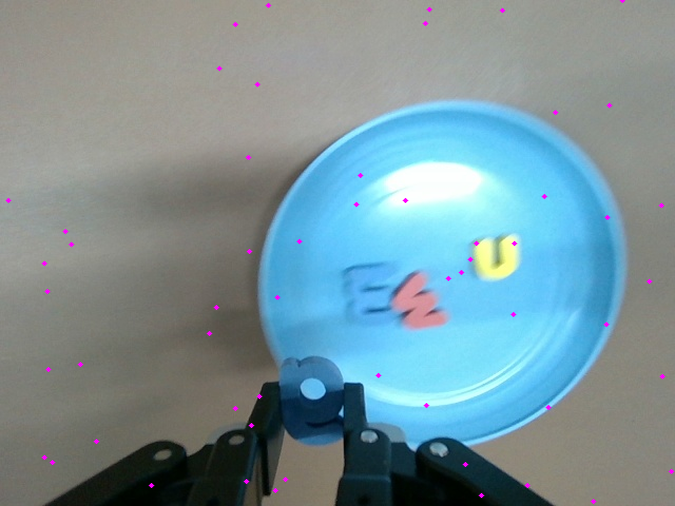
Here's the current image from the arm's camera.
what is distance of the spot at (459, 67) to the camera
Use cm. 21.8 centimeters
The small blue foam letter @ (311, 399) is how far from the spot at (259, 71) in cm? 16.9 centimeters
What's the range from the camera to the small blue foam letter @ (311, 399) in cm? 14.8 centimeters
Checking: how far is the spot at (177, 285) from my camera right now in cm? 24.3 centimeters
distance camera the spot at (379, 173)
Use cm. 22.4 centimeters
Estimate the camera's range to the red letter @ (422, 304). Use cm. 23.7 centimeters
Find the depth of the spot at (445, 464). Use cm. 10.2 centimeters
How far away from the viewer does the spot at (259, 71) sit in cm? 21.7 centimeters
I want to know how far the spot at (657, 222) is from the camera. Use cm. 23.9 centimeters
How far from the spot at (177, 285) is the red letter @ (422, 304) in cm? 14.5 centimeters
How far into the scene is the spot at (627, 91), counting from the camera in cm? 22.2 centimeters
